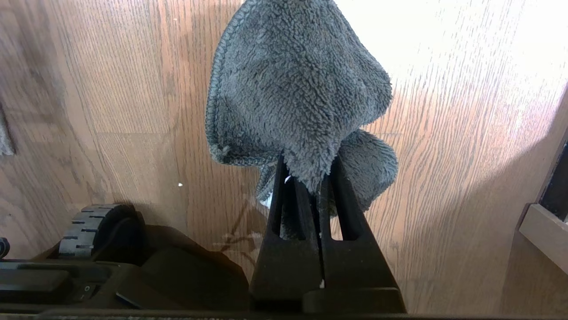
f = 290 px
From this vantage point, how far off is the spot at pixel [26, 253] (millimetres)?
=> I'd estimate 609 mm.
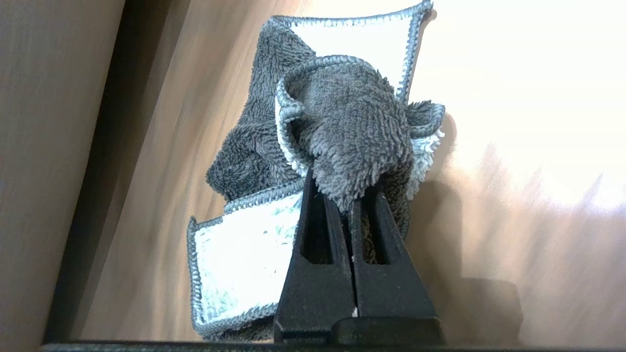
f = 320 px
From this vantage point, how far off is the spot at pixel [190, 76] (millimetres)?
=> I'd estimate 214 mm.
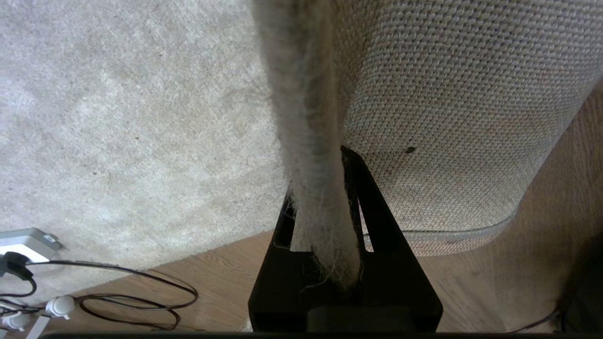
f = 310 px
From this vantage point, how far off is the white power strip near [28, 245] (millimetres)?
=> I'd estimate 476 mm.
